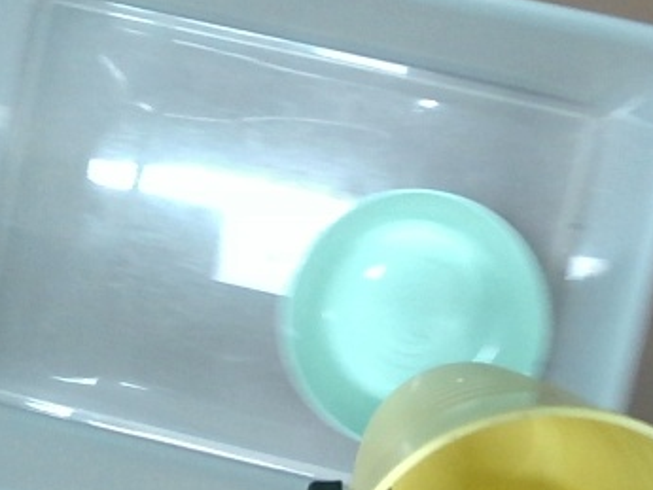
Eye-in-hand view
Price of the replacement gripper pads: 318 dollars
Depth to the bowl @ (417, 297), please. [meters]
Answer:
0.373
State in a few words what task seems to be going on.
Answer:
Moving a cup over a bowl
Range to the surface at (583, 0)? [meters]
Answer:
0.364
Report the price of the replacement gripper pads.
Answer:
The replacement gripper pads cost 318 dollars.
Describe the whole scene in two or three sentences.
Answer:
A round mint-green bowl sits inside a clear rectangular plastic container. A yellow, cup-like object is in the foreground at the bottom right, partly covering the bowl. Bright light reflects off the bottom of the container.
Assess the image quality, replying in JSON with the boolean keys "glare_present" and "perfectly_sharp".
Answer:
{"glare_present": true, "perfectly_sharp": false}
